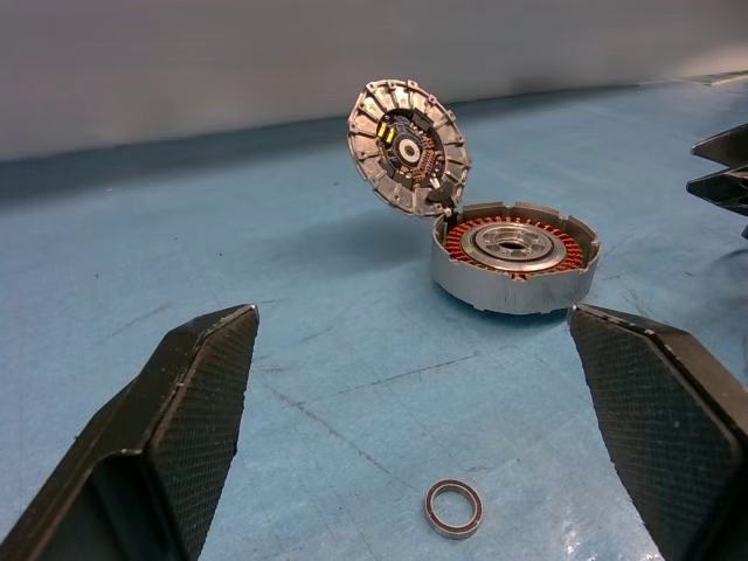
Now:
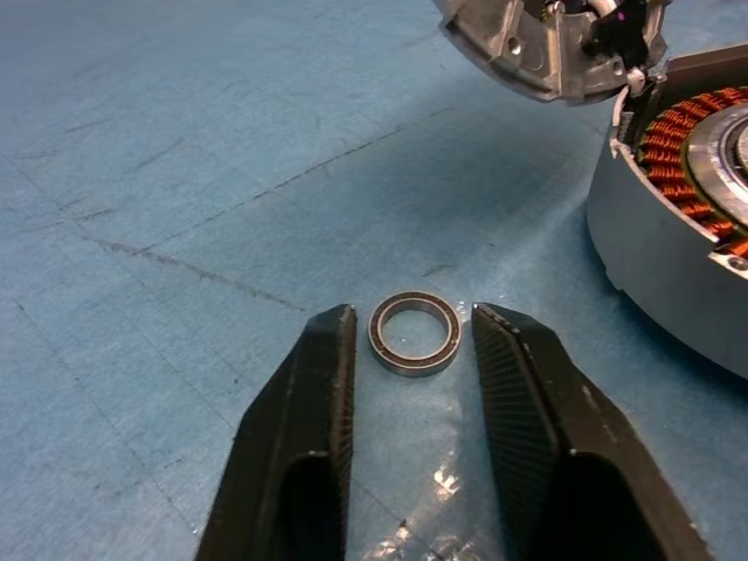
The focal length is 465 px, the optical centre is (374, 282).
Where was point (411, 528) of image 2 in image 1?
out of view
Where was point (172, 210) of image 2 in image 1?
[319, 380]
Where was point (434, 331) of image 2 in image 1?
[466, 509]
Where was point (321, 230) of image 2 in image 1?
[409, 420]
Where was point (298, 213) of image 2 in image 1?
[397, 403]
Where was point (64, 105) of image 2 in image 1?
[263, 282]
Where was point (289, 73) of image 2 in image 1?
[409, 290]
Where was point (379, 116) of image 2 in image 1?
[464, 340]
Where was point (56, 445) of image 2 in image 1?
[235, 518]
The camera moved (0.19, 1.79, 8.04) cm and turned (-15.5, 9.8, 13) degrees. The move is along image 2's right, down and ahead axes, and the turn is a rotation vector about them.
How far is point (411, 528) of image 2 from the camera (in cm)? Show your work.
Same point in image 1: out of view, so can't triangulate
Depth ≈ 8.1 cm
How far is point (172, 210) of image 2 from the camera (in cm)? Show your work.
Same point in image 1: (319, 380)
Lens distortion: small
Corrected for the turn = (319, 380) rotated by (15.5, -9.8, -13) degrees = (248, 274)
Disparity in x = 248 − 172 = 76 px
Pixels from centre = 248 − 374 = -126 px
Depth = (focal length × move right − pixels from centre × move ahead) ÷ disparity = (465 × 0.19 − (-126) × 8.04) ÷ 76 = (88.35 − (-1013.04)) ÷ 76 = 1101.39 ÷ 76 = 14.5 cm
